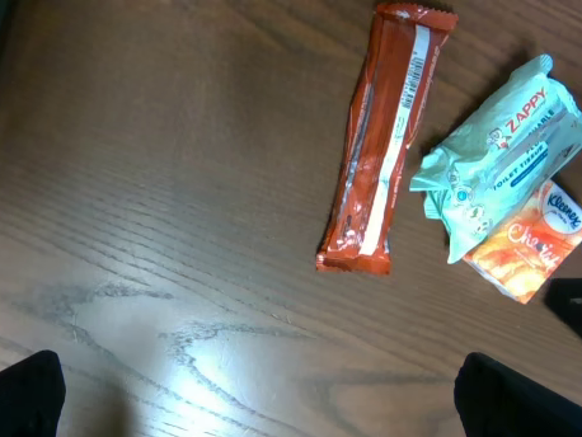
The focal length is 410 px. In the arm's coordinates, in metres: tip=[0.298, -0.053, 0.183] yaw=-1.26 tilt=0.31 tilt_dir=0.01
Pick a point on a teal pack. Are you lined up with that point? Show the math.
Teal pack: pixel (519, 139)
Spot straight below the gripper: (230, 233)
Offset right in the picture ≈ 0.176 m
Offset up in the picture ≈ 0.065 m
Picture right, in the arm's axes = (cos(yaw), sin(yaw)) = (cos(-1.26), sin(-1.26)) = (0.306, -0.952)
Picture up, in the arm's axes = (-sin(yaw), cos(yaw)) = (0.952, 0.306)
Move = offset right × picture right + offset up × picture up = 0.176 × (0.306, -0.952) + 0.065 × (0.952, 0.306) = (0.116, -0.148) m
Goal = tip + move = (0.298, -0.053) + (0.116, -0.148) = (0.414, -0.201) m
Length of the move = √(0.116² + (-0.148)²) = 0.188 m
Lined up (within 0.02 m)? 0.188 ≥ 0.02, so no
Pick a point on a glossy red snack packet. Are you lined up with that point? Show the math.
Glossy red snack packet: pixel (412, 27)
Spot straight below the gripper: (230, 233)
Offset right in the picture ≈ 0.111 m
Offset up in the picture ≈ 0.133 m
Picture right, in the arm's axes = (cos(yaw), sin(yaw)) = (cos(-1.26), sin(-1.26)) = (0.306, -0.952)
Picture up, in the arm's axes = (-sin(yaw), cos(yaw)) = (0.952, 0.306)
Move = offset right × picture right + offset up × picture up = 0.111 × (0.306, -0.952) + 0.133 × (0.952, 0.306) = (0.161, -0.065) m
Goal = tip + move = (0.298, -0.053) + (0.161, -0.065) = (0.459, -0.118) m
Length of the move = √(0.161² + (-0.065)²) = 0.174 m
Lined up (within 0.02 m)? 0.174 ≥ 0.02, so no
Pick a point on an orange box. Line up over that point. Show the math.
Orange box: pixel (516, 259)
Spot straight below the gripper: (230, 233)
Offset right in the picture ≈ 0.189 m
Offset up in the picture ≈ -0.012 m
Picture right, in the arm's axes = (cos(yaw), sin(yaw)) = (cos(-1.26), sin(-1.26)) = (0.306, -0.952)
Picture up, in the arm's axes = (-sin(yaw), cos(yaw)) = (0.952, 0.306)
Move = offset right × picture right + offset up × picture up = 0.189 × (0.306, -0.952) + (-0.012) × (0.952, 0.306) = (0.046, -0.184) m
Goal = tip + move = (0.298, -0.053) + (0.046, -0.184) = (0.344, -0.237) m
Length of the move = √(0.046² + (-0.184)²) = 0.190 m
Already lined up (within 0.02 m)? 0.190 ≥ 0.02, so no
